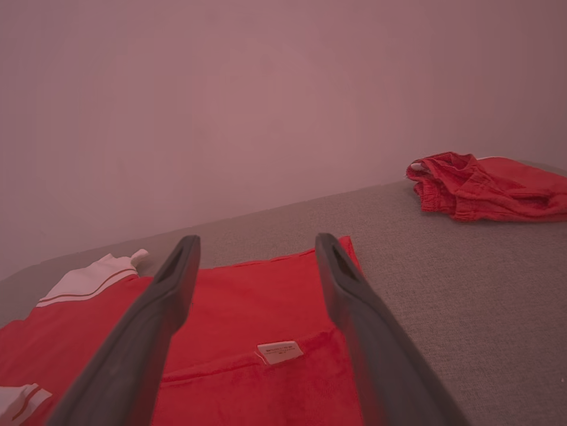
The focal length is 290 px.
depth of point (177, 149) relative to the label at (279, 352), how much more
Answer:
447 millimeters
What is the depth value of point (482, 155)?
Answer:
623 millimeters
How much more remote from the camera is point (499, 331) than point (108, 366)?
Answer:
147 millimeters
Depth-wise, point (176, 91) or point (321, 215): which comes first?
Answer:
Point (321, 215)
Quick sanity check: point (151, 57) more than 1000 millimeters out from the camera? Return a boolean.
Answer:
False
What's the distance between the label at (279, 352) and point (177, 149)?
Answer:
558 millimeters
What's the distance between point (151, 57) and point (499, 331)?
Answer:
686 millimeters
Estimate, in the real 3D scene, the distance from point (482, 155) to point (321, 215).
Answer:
426 millimeters
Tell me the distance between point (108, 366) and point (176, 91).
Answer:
639 millimeters
